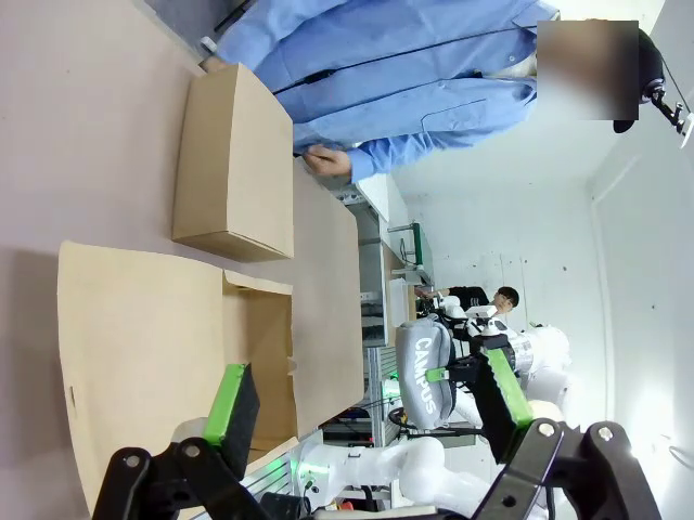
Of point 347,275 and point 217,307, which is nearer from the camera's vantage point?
point 217,307

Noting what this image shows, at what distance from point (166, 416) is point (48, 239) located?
192mm

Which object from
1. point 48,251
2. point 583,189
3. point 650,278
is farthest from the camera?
point 583,189

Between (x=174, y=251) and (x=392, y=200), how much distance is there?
1920 mm

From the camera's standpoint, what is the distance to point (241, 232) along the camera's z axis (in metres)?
0.46

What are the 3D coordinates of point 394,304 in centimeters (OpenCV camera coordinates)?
(26.8, 22.2, 220.9)

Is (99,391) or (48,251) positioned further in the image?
(48,251)

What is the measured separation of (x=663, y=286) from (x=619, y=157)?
1286 millimetres

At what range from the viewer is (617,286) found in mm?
3143

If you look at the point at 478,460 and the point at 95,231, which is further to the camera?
the point at 478,460

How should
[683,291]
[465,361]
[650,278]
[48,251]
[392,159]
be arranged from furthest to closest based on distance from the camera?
[650,278] → [683,291] → [392,159] → [465,361] → [48,251]

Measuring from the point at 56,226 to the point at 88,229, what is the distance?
0.04 meters

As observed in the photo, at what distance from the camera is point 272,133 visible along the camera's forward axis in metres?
0.55

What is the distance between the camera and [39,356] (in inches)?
10.24

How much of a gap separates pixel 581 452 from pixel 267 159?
0.52 metres

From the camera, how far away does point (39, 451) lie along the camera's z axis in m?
0.24

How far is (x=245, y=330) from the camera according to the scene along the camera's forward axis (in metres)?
0.60

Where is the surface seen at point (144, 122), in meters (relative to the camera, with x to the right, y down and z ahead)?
(-0.241, -0.171, 0.406)

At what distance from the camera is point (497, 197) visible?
12.703 ft

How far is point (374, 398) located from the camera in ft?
6.81

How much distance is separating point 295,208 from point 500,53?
53.0cm

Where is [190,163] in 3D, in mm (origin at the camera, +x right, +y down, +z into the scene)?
(-197, -129, 457)

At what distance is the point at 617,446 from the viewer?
0.08 metres
